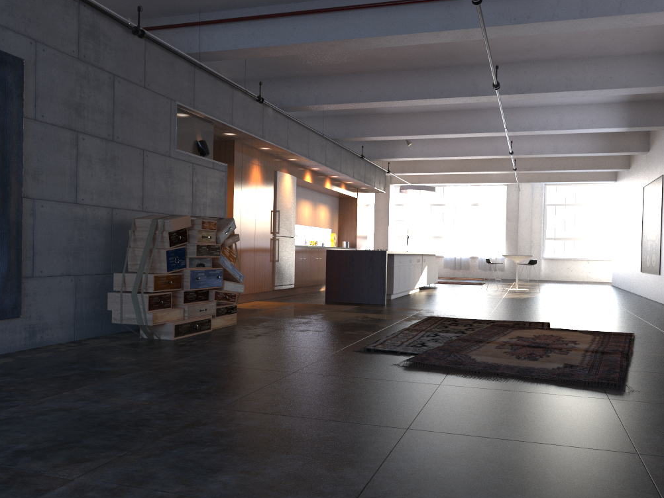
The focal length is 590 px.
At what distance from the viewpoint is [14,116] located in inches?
201

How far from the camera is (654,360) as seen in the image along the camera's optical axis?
16.8 ft

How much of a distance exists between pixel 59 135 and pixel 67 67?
66cm

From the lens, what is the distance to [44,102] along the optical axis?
5430 millimetres

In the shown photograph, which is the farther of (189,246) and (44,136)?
(189,246)

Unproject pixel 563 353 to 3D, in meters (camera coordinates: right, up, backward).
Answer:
(2.11, -0.96, -5.24)

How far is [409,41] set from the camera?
7.08 meters

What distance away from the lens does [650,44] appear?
8.21 m

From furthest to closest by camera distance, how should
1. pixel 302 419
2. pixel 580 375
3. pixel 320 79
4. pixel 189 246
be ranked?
pixel 320 79 > pixel 189 246 > pixel 580 375 > pixel 302 419

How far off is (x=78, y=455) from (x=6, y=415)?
876 mm

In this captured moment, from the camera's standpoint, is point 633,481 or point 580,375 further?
point 580,375

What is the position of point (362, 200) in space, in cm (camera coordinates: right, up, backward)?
(89, 140, -1686)

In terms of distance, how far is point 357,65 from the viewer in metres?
9.66

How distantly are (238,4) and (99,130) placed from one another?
2576 millimetres

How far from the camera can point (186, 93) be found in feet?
24.8

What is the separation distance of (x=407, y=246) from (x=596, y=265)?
7.30 m

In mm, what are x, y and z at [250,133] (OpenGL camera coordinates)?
(-1256, 1791, -9213)

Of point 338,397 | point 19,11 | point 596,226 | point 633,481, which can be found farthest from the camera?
point 596,226

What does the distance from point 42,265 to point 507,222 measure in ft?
65.5

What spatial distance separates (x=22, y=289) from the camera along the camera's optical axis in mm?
5220

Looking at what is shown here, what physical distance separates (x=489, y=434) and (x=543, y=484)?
653 millimetres

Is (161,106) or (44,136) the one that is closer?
(44,136)

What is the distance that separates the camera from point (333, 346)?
5.66 meters
